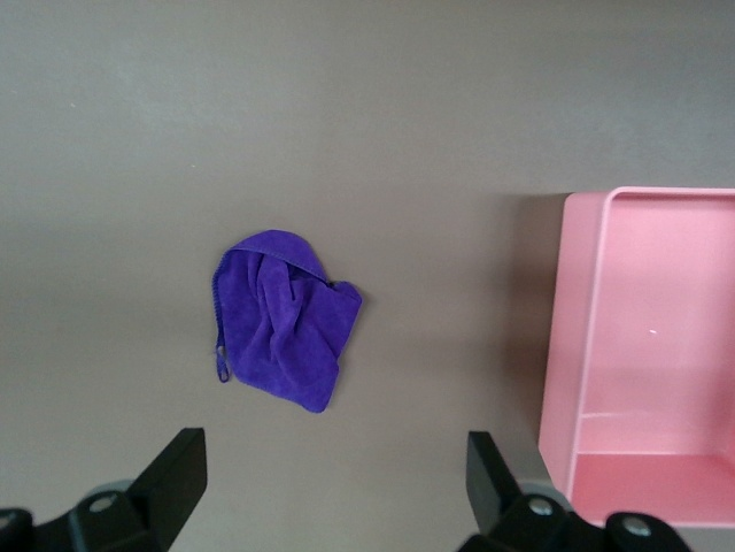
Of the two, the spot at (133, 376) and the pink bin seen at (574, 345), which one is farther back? My answer is the spot at (133, 376).
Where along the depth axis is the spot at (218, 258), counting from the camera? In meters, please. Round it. Around 0.47 m.
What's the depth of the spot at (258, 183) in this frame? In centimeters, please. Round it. Roughly 45 cm.
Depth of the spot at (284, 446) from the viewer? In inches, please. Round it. The depth is 20 in.
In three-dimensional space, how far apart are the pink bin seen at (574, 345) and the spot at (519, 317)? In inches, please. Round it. Close to 3 in.
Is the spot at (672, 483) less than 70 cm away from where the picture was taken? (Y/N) Y.
